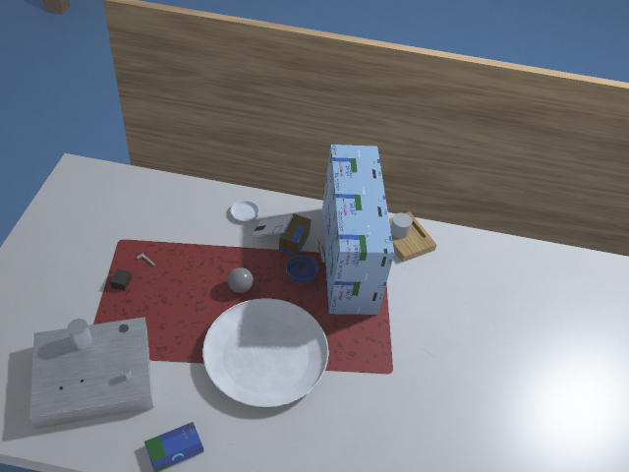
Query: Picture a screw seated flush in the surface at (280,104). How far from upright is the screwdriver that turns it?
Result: 90 degrees
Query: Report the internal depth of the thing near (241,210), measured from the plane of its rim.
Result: 0.7 cm
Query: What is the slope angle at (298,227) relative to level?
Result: 0 degrees
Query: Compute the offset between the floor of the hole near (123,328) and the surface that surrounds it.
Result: 1.3 cm
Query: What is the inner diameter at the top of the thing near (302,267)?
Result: 4.9 cm
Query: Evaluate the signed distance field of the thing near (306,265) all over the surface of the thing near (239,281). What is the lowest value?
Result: 5.7 cm
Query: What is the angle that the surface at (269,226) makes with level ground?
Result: 35 degrees
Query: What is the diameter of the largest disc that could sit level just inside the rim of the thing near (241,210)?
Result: 4.7 cm
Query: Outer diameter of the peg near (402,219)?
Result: 3.4 cm
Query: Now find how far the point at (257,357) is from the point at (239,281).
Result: 12.4 cm
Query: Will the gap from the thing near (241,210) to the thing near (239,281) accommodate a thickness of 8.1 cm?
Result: Yep
